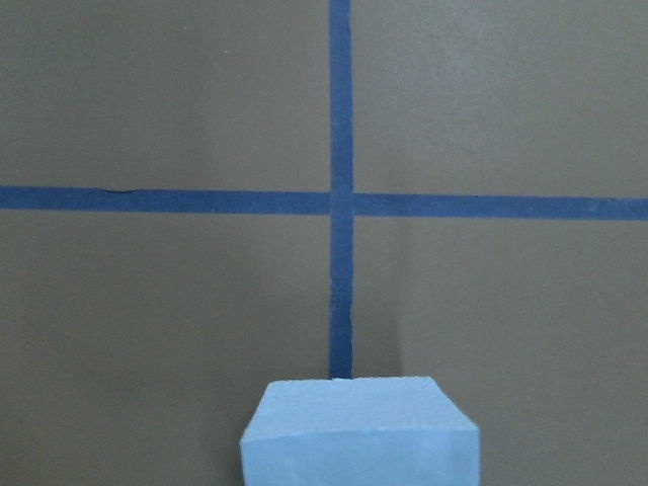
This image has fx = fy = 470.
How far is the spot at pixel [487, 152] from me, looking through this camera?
Around 20.4cm
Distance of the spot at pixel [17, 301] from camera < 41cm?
Yes
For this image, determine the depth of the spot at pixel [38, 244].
Around 19.5cm
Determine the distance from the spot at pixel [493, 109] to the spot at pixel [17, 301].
Around 21.7cm
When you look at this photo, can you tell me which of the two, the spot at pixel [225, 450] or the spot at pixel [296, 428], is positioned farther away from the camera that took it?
The spot at pixel [225, 450]
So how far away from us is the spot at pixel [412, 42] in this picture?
Around 20.9cm
